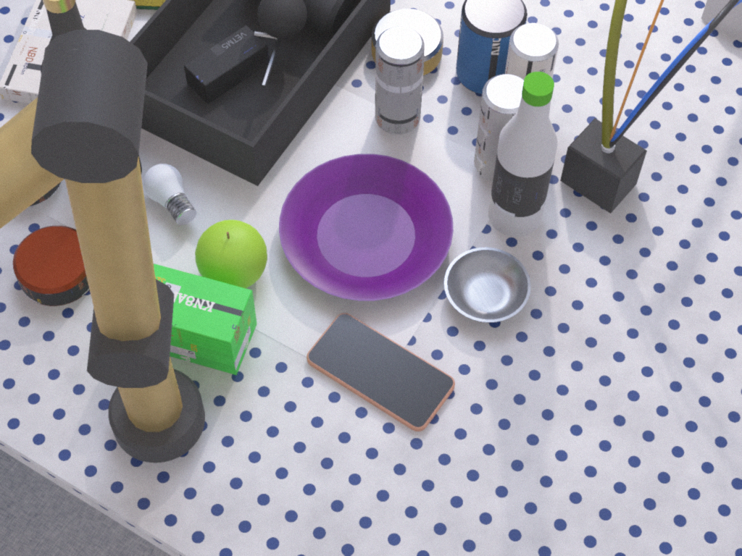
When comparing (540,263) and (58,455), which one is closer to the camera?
(58,455)

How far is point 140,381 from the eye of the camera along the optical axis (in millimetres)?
1200

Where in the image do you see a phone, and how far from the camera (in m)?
(381,371), 1.388 m

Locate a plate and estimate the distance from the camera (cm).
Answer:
(366, 226), 148.2 cm

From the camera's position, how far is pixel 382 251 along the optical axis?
1.466 m

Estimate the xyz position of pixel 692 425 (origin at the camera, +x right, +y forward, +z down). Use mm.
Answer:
(327, 1370, 150)

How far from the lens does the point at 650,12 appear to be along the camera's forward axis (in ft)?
5.405

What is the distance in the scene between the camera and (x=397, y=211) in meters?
1.493

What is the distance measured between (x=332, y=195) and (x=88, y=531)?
3.337 feet

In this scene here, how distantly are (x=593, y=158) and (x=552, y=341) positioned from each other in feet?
0.675

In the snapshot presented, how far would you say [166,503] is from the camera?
4.343 ft

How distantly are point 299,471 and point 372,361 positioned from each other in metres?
0.140

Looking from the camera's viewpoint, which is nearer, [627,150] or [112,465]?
[112,465]

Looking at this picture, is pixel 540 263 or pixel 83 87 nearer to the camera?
pixel 83 87

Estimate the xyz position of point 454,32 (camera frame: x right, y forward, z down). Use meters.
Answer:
(0.101, 1.630, -0.298)

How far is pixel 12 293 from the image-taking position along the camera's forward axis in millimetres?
1442

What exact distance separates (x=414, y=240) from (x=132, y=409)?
373 millimetres

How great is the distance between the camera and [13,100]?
1.573m

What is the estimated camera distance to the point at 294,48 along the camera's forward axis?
5.283 feet
